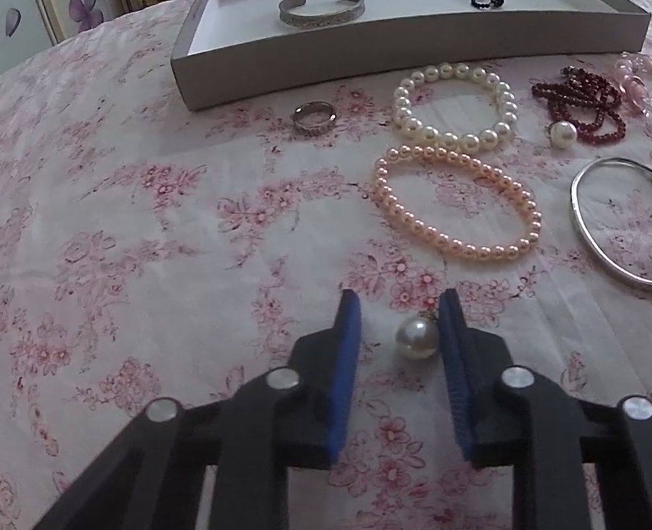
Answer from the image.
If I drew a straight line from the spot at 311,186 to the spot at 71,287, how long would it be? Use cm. 11.9 cm
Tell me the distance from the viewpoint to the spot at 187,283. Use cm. 15.0 cm
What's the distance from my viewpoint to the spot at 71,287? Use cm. 15.6 cm
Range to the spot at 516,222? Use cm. 14.3 cm
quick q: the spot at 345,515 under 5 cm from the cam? no
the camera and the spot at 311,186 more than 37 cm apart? no
